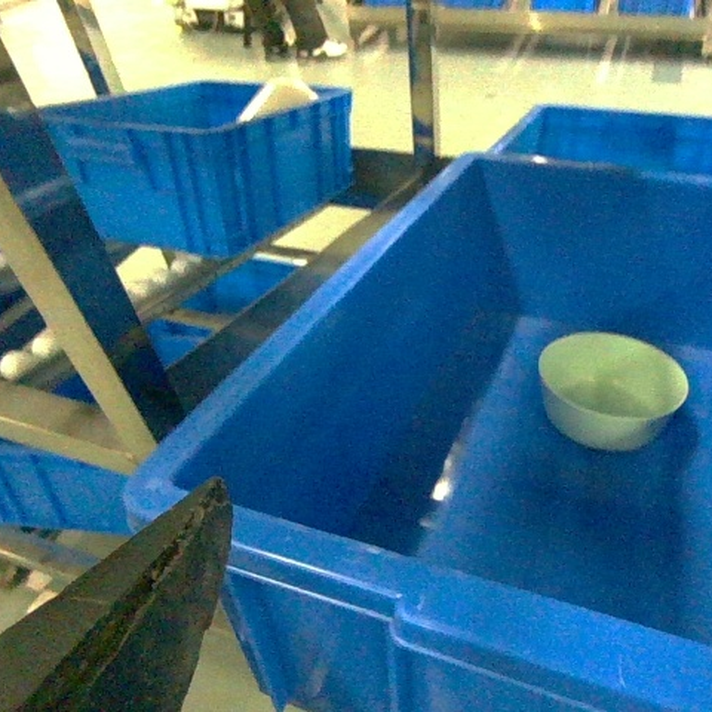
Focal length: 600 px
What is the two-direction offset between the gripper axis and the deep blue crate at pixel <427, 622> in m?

You'd go 0.009 m to the left and 0.081 m down.

